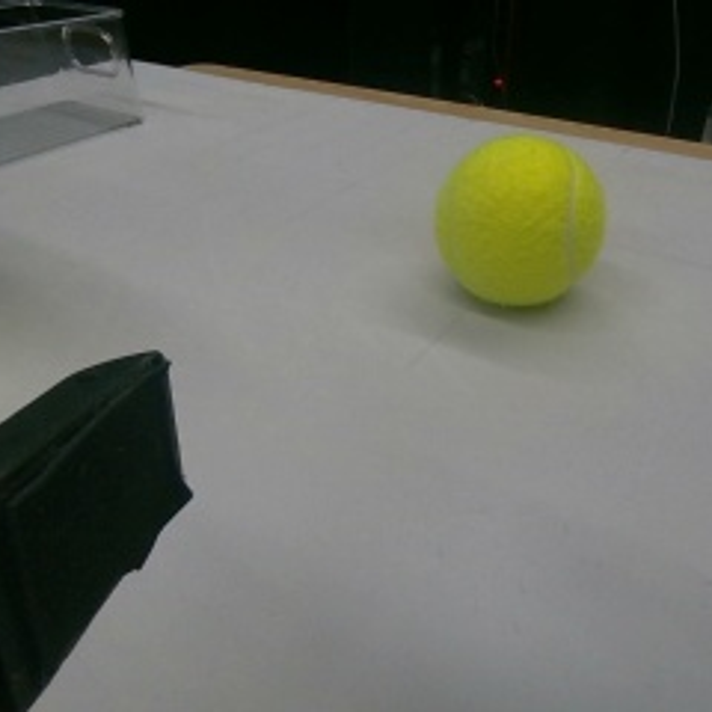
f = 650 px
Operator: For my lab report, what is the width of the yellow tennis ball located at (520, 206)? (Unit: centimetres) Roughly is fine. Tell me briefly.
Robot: Probably around 6 centimetres.
